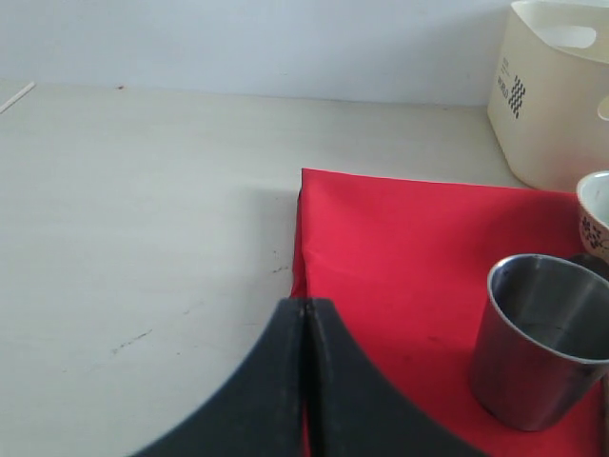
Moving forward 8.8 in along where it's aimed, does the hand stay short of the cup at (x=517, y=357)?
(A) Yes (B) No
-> (B)
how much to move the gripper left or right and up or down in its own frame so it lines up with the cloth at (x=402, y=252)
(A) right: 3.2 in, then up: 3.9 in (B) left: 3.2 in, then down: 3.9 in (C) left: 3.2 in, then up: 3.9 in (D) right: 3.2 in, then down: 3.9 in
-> (D)
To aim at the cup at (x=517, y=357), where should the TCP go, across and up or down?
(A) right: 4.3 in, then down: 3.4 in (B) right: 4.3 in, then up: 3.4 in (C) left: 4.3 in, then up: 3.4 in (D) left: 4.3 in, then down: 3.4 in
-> (A)
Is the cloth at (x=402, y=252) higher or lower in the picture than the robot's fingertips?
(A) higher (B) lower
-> (A)
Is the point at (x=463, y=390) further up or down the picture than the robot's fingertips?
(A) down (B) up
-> (A)
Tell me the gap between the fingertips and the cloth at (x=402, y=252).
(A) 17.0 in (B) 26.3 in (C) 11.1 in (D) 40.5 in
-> (C)
